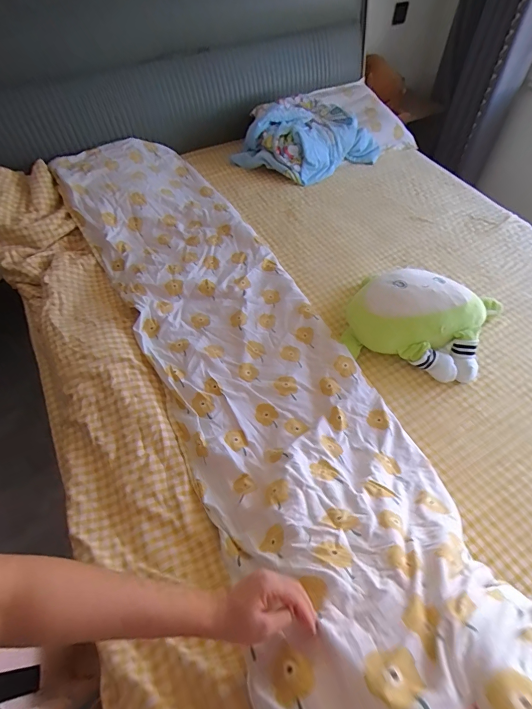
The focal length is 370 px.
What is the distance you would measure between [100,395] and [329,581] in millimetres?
670

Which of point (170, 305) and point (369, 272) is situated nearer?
point (170, 305)

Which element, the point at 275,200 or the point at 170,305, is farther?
the point at 275,200

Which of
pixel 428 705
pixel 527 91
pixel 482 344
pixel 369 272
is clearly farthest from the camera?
pixel 527 91

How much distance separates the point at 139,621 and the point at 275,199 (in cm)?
144.0

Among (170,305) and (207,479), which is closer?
(207,479)

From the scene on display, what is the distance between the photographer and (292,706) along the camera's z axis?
0.375 m

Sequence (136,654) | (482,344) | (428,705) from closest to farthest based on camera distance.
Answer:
(428,705)
(136,654)
(482,344)

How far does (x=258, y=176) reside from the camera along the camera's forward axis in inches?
61.96

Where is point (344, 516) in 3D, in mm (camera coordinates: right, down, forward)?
(130, 268, 618)

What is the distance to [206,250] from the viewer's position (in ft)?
4.132

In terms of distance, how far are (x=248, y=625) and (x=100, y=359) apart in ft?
2.389

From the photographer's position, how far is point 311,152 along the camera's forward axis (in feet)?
5.033

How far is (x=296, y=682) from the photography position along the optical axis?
39.2 centimetres

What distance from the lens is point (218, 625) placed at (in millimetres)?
404

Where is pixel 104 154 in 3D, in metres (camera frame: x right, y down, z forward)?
(-0.596, -0.739, 1.378)

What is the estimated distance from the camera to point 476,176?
2076 mm

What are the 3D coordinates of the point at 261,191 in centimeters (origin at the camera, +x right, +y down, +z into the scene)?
(-1.8, -66.8, 153.0)

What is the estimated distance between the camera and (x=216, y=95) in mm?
1846

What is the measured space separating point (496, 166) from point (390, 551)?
2262mm

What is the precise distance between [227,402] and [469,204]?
1243 mm

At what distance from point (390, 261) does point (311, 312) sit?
39.4 cm

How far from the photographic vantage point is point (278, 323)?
1.096m
